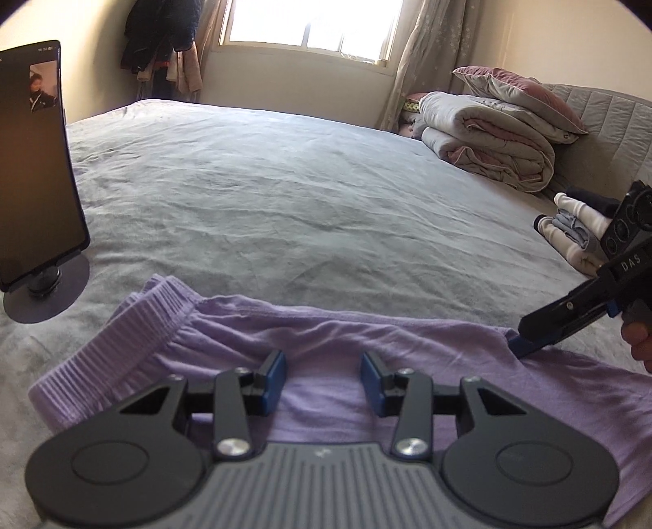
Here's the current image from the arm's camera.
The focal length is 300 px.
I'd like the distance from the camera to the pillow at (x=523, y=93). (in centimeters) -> about 76.5 cm
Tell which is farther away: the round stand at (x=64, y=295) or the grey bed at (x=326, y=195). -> the grey bed
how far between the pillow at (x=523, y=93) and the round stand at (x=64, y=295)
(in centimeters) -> about 131.7 cm
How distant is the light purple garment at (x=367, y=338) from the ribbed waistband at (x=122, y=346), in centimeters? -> about 12.9 cm
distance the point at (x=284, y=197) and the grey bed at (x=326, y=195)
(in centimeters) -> about 6.3 cm
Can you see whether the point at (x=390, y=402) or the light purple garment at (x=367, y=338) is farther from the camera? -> the light purple garment at (x=367, y=338)
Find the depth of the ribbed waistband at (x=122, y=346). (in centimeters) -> about 11.3 cm
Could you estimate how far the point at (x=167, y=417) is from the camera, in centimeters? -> about 6.8 cm
